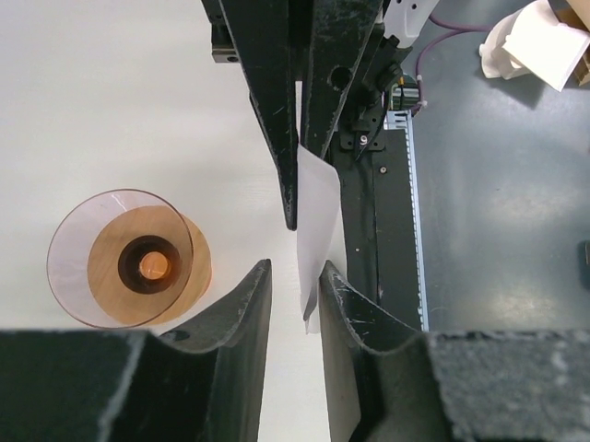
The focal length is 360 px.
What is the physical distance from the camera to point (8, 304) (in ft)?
1.54

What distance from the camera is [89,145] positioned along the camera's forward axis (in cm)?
52.2

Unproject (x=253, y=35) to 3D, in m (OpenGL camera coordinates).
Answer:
(-0.015, 0.062, -0.118)

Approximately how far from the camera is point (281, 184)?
16.6cm

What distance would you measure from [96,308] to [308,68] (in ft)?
0.97

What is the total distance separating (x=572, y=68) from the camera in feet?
1.89

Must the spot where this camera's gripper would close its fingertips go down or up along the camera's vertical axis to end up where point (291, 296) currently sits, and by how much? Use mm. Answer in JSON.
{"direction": "down", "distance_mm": 84}

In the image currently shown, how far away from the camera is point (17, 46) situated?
21.44 inches

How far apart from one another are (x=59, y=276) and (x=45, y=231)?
25.3 cm

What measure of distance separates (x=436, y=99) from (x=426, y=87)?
27mm

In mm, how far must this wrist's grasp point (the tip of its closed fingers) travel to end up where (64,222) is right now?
237

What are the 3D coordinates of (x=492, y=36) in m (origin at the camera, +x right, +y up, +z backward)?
(0.329, 0.317, -0.603)

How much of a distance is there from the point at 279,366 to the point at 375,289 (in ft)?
0.55

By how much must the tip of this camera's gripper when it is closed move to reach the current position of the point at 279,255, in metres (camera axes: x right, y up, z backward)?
(-0.024, -0.027, -0.363)

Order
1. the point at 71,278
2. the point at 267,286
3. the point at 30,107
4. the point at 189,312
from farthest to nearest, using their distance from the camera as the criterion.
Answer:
the point at 30,107 → the point at 189,312 → the point at 71,278 → the point at 267,286

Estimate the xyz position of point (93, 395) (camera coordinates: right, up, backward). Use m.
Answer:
(-0.018, -0.015, -0.031)

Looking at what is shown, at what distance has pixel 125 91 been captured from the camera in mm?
543

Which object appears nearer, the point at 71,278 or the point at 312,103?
the point at 312,103

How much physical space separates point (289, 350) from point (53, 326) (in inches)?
12.27

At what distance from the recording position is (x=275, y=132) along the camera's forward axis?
0.478 feet

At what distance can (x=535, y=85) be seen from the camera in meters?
0.60

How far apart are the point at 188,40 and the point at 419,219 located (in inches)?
18.05

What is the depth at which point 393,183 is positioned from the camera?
545 millimetres

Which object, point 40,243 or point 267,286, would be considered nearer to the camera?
point 267,286

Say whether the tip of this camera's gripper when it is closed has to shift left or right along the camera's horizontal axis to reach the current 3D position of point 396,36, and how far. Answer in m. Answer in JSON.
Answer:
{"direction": "right", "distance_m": 0.116}

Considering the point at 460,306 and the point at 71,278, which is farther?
the point at 460,306

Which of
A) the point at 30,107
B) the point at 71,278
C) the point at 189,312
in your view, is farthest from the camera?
the point at 30,107
